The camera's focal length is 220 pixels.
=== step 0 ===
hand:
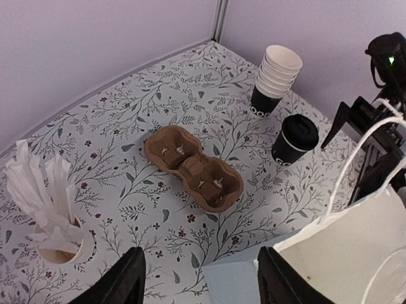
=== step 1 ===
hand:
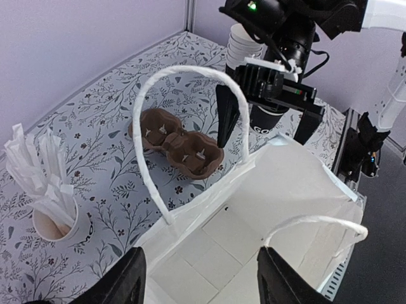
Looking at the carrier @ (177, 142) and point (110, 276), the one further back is the carrier @ (177, 142).
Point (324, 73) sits 64.2 centimeters from the camera.
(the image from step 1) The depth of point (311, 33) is 22.8 centimeters.
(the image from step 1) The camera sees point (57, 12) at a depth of 38.0 centimeters.
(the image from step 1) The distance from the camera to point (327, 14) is 18.6 centimeters.
